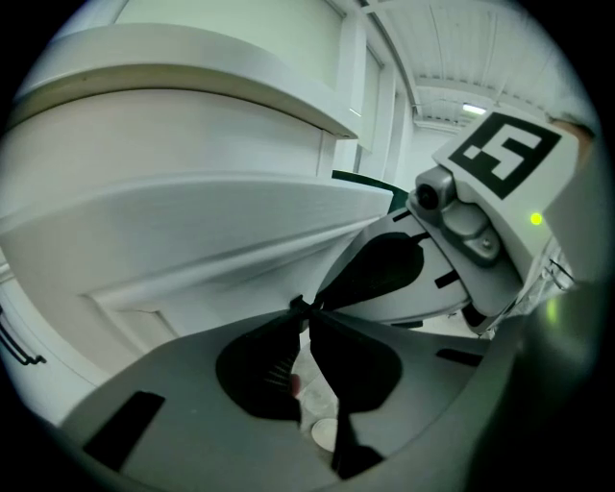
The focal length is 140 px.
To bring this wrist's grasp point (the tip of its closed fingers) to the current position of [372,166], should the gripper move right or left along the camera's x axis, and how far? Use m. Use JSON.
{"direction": "right", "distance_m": 0.897}

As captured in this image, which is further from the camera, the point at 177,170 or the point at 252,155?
the point at 252,155

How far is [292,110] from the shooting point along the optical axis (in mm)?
153

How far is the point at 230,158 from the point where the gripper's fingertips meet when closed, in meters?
0.185

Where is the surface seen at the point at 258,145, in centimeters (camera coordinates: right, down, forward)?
(-6.0, -12.6, 16.2)

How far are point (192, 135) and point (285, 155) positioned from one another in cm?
12.7

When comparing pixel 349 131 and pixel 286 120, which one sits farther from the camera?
pixel 349 131

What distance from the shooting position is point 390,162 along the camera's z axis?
209.4 cm

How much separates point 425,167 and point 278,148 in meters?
4.038

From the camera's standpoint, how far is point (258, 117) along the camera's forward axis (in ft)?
0.464

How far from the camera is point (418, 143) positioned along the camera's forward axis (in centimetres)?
247.5

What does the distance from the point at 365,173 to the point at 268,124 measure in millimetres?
2017

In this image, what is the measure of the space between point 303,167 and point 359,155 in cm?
201.1

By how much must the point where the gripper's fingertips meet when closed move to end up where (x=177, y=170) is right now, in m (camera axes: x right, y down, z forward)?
(-0.141, -0.129, 0.002)

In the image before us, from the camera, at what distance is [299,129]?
0.185m

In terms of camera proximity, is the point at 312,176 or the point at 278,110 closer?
the point at 278,110

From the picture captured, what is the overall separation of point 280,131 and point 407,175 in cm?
391.2

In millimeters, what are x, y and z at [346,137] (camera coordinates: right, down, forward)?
(83, -209, 245)

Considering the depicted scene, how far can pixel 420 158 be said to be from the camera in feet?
8.366

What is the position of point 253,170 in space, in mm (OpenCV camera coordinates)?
(-68, -96, 174)

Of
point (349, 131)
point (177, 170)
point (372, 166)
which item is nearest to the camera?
point (177, 170)

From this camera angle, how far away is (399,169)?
2202 mm

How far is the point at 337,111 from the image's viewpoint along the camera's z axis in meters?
0.174

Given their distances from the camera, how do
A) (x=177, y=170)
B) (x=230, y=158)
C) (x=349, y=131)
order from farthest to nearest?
1. (x=349, y=131)
2. (x=230, y=158)
3. (x=177, y=170)

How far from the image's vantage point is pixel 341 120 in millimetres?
186

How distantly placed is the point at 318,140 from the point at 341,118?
0.175ft
